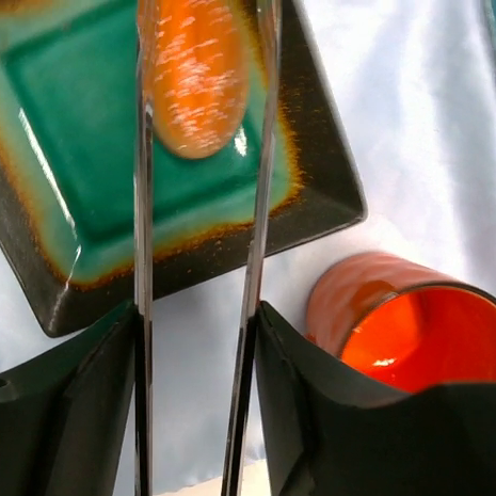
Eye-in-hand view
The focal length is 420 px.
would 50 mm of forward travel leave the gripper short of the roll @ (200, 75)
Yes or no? yes
